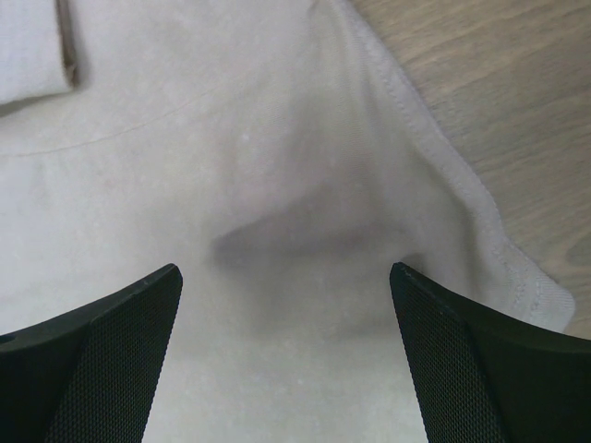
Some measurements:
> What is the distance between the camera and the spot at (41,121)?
6.9 inches
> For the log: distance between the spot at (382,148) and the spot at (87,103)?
5.4 inches
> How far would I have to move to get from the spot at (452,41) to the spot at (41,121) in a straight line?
7.4 inches
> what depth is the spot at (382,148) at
5.8 inches
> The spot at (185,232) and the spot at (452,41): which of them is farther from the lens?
the spot at (185,232)
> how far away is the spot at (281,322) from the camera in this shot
6.8 inches
